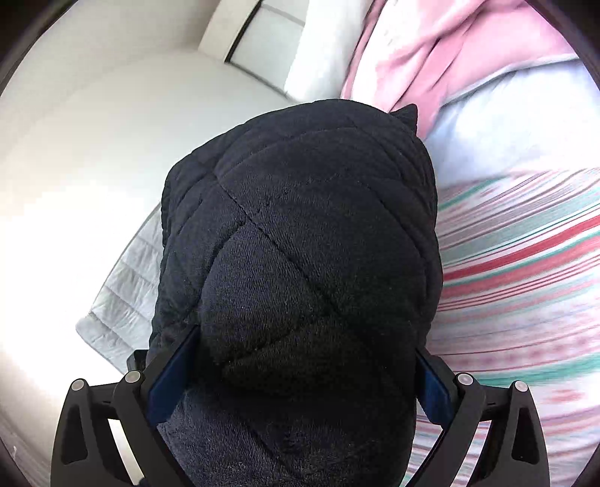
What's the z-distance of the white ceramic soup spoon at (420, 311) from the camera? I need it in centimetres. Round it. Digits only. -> no white ceramic soup spoon in this image
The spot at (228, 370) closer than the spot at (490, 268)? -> yes
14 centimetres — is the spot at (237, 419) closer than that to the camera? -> yes
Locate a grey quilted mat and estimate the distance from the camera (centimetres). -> (124, 300), 83 centimetres
